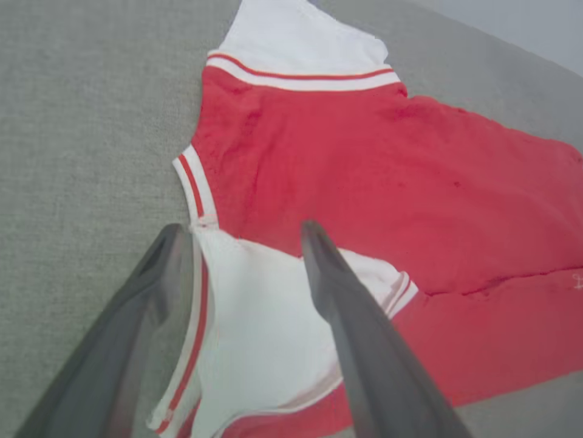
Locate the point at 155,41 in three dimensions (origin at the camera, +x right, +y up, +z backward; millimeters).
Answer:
(-99, 130, -201)

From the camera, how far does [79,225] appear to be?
0.489 feet

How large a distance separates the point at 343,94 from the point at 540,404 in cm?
31.3

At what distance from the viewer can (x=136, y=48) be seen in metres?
0.193

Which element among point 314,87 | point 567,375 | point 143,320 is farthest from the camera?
point 567,375

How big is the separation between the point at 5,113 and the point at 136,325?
176mm

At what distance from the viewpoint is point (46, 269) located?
138mm

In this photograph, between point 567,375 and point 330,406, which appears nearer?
point 330,406

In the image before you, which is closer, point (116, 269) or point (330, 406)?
point (116, 269)

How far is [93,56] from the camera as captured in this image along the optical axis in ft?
0.587

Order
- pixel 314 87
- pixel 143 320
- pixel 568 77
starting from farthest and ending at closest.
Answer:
1. pixel 568 77
2. pixel 314 87
3. pixel 143 320

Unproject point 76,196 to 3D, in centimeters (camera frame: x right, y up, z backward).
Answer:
(-11.9, 1.3, -15.2)

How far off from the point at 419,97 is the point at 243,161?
0.185 metres

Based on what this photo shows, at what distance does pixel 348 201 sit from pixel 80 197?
0.173 meters

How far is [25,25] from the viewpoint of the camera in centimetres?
16.7

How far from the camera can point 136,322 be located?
0.214 feet

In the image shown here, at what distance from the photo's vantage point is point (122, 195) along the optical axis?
16.2 centimetres

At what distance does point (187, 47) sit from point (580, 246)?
0.411m

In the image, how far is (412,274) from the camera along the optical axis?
229 mm

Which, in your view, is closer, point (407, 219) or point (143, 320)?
point (143, 320)

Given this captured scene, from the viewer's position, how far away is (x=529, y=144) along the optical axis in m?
0.339

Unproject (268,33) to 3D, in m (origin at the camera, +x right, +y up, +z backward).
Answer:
(-0.019, 0.154, -0.240)

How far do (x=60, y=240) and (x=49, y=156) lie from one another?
0.165 ft
